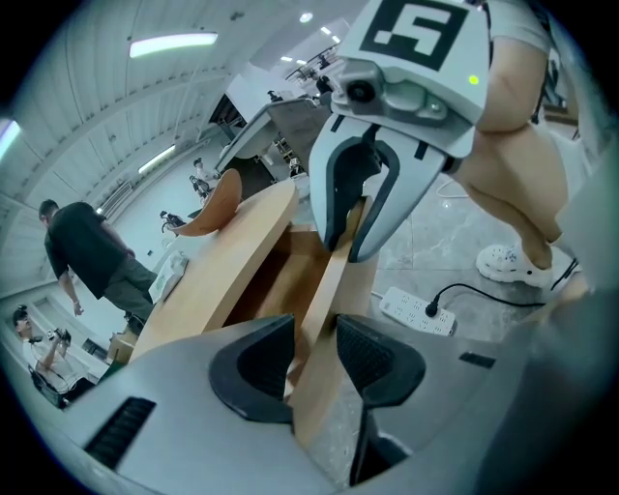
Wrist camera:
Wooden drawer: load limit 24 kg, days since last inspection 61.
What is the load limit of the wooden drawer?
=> The wooden drawer's load limit is 24 kg.
For this photo, is the spot at pixel (386, 261) or the board @ (334, 291) closer to the camera?
=> The board @ (334, 291) is closest.
camera to the spot at pixel (235, 253) distance pls
Report lengths in inches.
=> 6.6 inches.
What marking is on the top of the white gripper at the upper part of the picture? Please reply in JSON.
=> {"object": "white gripper", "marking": "black and white square marker"}
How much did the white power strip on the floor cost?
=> The photo doesn't show what the power strip cost, so I can't tell.
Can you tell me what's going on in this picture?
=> A fisheye view shows two gripper jaws near the camera and another white gripper holding the edge of an open wooden drawer, with people standing and sitting in a large bright room behind.
